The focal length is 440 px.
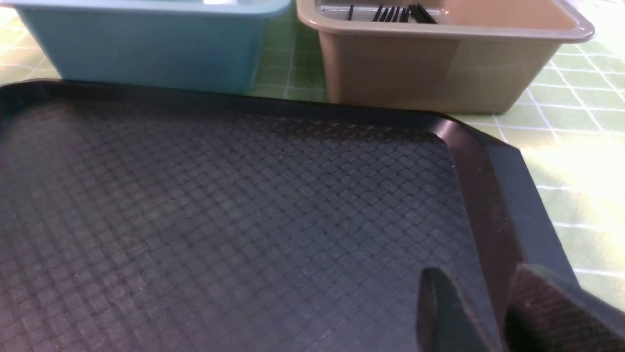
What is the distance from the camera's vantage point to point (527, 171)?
1.062ft

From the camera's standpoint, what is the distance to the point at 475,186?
325 mm

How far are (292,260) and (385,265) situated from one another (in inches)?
2.28

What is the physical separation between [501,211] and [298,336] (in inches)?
6.06

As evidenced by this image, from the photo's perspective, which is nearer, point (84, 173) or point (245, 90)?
point (84, 173)

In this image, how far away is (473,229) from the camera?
0.998 feet

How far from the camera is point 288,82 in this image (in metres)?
0.432

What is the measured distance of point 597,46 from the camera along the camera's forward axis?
1.758ft

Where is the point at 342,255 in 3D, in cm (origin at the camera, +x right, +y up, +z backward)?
(1.3, -4.5, -28.0)

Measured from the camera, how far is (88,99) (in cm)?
38.5

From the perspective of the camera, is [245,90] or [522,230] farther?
[245,90]

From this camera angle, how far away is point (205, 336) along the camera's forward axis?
0.234m

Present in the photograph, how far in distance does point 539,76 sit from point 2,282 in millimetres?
499

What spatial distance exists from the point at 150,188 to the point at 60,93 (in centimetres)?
15.1

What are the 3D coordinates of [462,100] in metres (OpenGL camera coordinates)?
(0.124, 0.074, -0.392)

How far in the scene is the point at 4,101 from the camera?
14.33 inches

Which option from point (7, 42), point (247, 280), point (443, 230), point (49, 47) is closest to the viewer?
point (247, 280)

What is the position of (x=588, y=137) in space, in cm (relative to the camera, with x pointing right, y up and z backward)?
(23.6, 4.1, -39.4)

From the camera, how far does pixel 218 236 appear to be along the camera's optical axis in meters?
0.285

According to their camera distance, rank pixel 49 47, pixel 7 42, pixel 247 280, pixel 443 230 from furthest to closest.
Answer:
pixel 7 42
pixel 49 47
pixel 443 230
pixel 247 280

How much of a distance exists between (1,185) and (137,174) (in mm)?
89

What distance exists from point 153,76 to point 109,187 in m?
0.122
